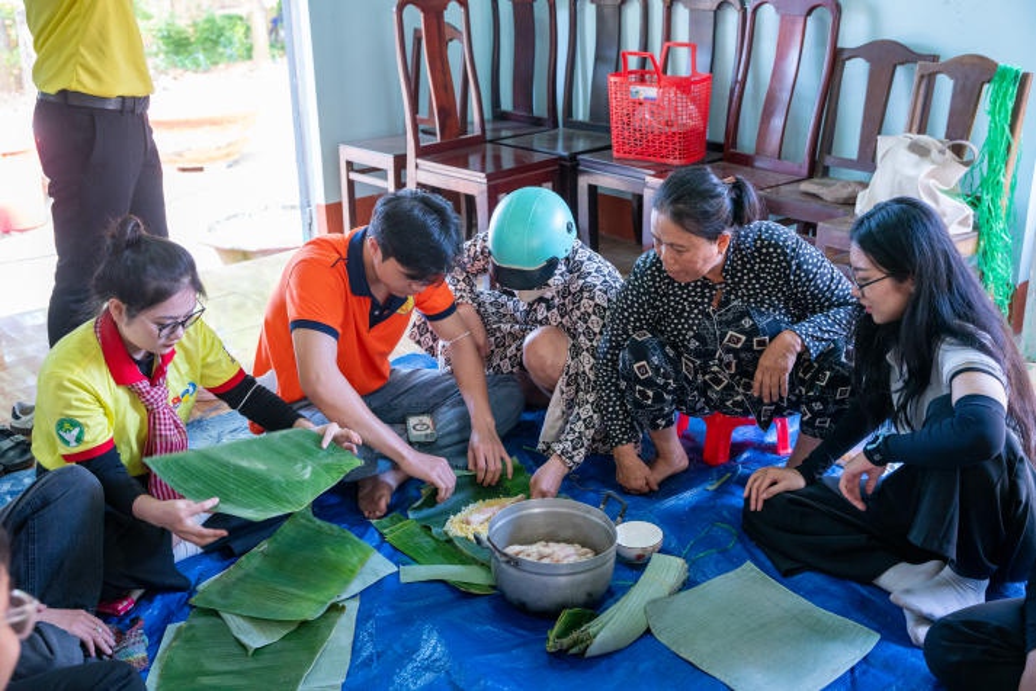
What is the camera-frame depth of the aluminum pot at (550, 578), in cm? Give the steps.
Edge pixels: (485, 539), (616, 539)
Real size across the view ≈ 24.6 cm
Apparent size = 616 − 485 = 131 px
Focal length ≈ 980 px
Distance from the camera = focal length × real size / apparent size = 980 × 24.6 / 131 = 184.0 cm
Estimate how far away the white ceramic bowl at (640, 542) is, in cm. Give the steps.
Edge pixels: (616, 541), (663, 541)
Real size across the view ≈ 9.8 cm
Apparent size = 663 − 616 = 47 px
Distance from the camera = focal length × real size / apparent size = 980 × 9.8 / 47 = 204.3 cm
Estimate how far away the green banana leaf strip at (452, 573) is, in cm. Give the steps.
Edge pixels: (398, 572), (492, 576)
Real size across the view ≈ 18.9 cm
Apparent size = √((492 − 398)² + (576 − 572)²) = 94 px
Distance from the camera = focal length × real size / apparent size = 980 × 18.9 / 94 = 197.0 cm
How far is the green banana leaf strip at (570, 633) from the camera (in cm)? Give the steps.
Edge pixels: (580, 607), (554, 653)
Real size across the view ≈ 9.5 cm
Apparent size = √((580 − 554)² + (653 − 607)²) = 53 px
Distance from the camera = focal length × real size / apparent size = 980 × 9.5 / 53 = 175.7 cm
